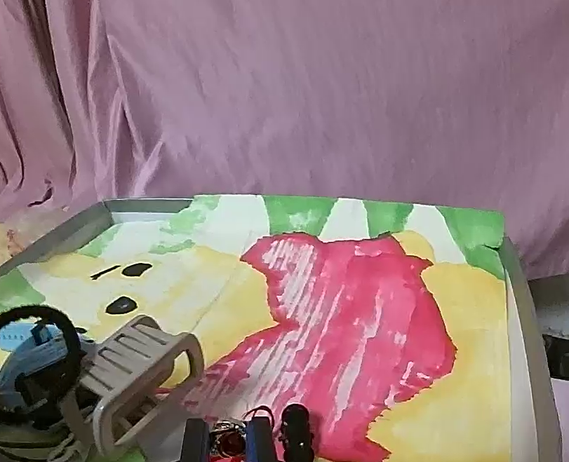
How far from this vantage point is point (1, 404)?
0.502 ft

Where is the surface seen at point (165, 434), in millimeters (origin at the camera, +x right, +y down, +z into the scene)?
(-50, 85, 163)

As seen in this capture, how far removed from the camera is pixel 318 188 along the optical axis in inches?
36.29

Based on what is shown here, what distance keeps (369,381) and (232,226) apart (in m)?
0.17

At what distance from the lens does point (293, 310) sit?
0.26 m

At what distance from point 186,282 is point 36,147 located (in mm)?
1448

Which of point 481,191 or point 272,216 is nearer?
point 272,216

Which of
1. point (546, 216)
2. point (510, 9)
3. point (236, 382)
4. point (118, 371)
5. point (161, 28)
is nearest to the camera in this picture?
point (118, 371)

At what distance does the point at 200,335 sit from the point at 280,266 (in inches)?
3.13

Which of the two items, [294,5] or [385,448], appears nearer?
[385,448]

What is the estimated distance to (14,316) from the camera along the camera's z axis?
0.15 meters

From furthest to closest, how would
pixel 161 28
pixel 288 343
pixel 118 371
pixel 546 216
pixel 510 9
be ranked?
pixel 161 28 → pixel 546 216 → pixel 510 9 → pixel 288 343 → pixel 118 371

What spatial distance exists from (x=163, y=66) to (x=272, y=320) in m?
0.81

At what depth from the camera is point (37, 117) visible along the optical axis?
129.8cm

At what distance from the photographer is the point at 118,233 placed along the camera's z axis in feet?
1.19

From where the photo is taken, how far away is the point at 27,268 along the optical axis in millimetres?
299

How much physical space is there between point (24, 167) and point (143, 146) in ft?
3.16

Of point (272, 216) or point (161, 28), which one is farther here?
point (161, 28)

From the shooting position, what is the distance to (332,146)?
892mm

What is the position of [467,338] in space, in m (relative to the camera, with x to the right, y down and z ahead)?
(0.103, 0.055, 0.220)

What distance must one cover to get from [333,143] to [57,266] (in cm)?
67.1

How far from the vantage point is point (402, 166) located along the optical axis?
0.87 meters

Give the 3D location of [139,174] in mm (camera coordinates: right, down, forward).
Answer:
(-297, -127, 869)
